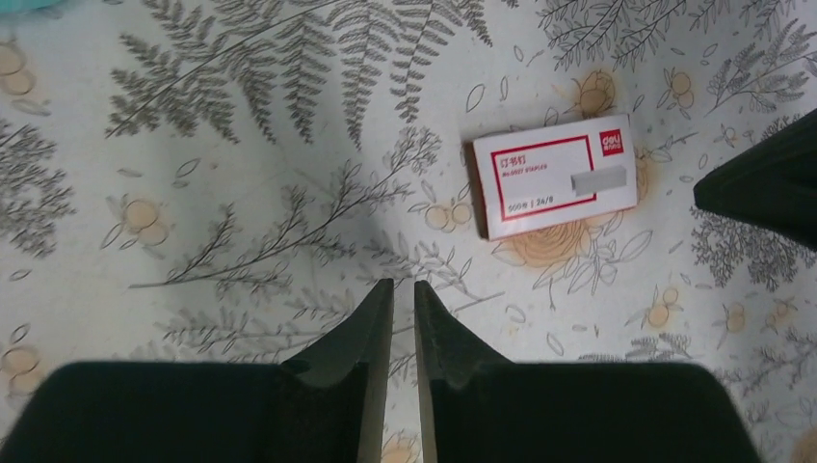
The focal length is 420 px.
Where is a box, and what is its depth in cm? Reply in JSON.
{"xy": [557, 171], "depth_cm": 16.1}
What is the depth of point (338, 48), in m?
0.150
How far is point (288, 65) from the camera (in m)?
0.146
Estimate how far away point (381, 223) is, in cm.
15.9
